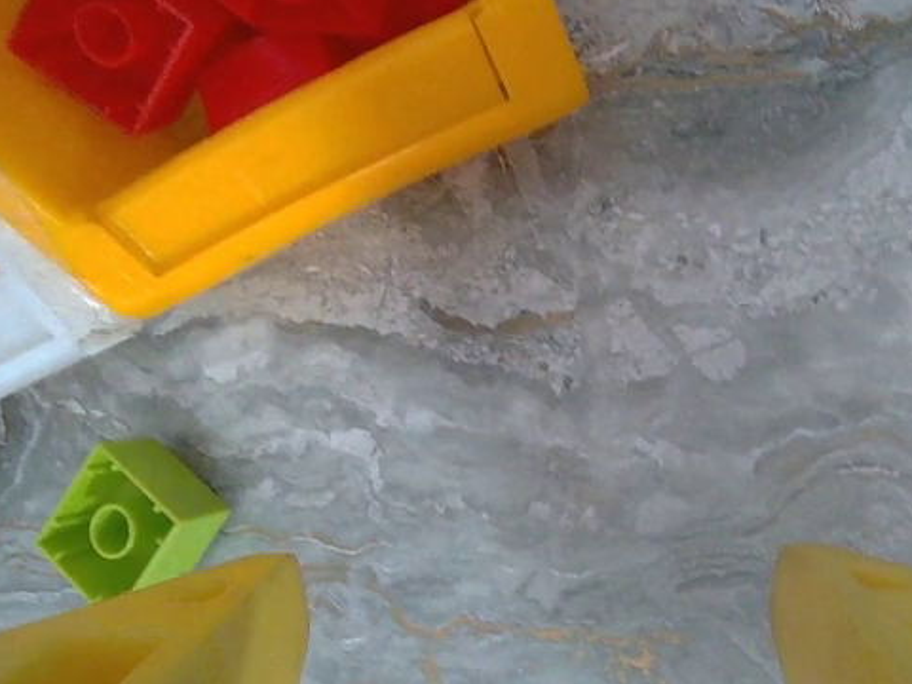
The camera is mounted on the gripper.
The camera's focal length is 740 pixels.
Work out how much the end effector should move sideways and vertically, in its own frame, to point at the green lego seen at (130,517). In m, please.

left: 0.098, then down: 0.050

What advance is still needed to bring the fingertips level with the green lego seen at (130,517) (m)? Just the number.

0.070

